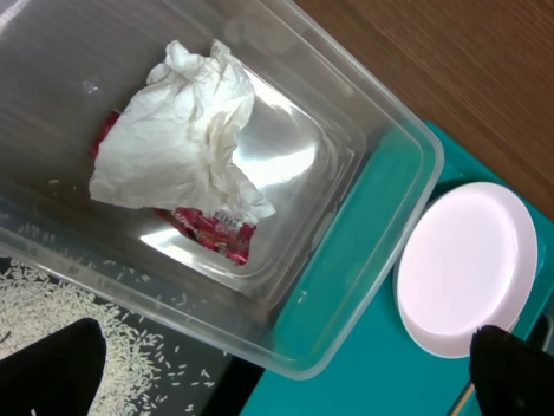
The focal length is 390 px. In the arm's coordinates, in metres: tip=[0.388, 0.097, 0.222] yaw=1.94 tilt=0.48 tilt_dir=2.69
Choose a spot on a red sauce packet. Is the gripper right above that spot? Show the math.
Red sauce packet: pixel (219, 232)
Going straight down, the gripper lands at: (195, 218)
Offset right in the picture ≈ 0.017 m
Offset up in the picture ≈ -0.011 m
Picture right, in the arm's axes = (cos(yaw), sin(yaw)) = (cos(1.94), sin(1.94)) = (-0.361, 0.933)
Picture up, in the arm's axes = (-sin(yaw), cos(yaw)) = (-0.933, -0.361)
Move = offset right × picture right + offset up × picture up = 0.017 × (-0.361, 0.933) + (-0.011) × (-0.933, -0.361) = (0.004, 0.020) m
Goal = tip + move = (0.388, 0.097) + (0.004, 0.020) = (0.392, 0.117) m
Distance to move = √(0.004² + 0.020²) = 0.02040 m
Lined up (within 0.02 m)? 0.02040 ≥ 0.02, so no
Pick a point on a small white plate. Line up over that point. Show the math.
Small white plate: pixel (468, 262)
Going straight down, the gripper lands at: (195, 218)
Offset right in the picture ≈ 0.294 m
Offset up in the picture ≈ -0.071 m
Picture right, in the arm's axes = (cos(yaw), sin(yaw)) = (cos(1.94), sin(1.94)) = (-0.361, 0.933)
Picture up, in the arm's axes = (-sin(yaw), cos(yaw)) = (-0.933, -0.361)
Move = offset right × picture right + offset up × picture up = 0.294 × (-0.361, 0.933) + (-0.071) × (-0.933, -0.361) = (-0.040, 0.300) m
Goal = tip + move = (0.388, 0.097) + (-0.040, 0.300) = (0.348, 0.397) m
Distance to move = √((-0.040)² + 0.300²) = 0.303 m
Lined up to begin with (within 0.02 m)? 0.303 ≥ 0.02, so no
